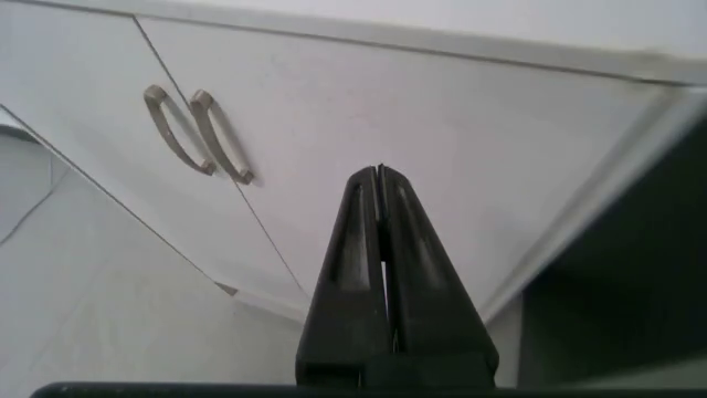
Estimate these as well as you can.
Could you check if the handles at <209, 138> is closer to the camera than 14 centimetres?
no

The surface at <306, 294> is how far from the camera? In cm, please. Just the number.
67.4

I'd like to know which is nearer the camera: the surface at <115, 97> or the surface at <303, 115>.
surface at <303, 115>

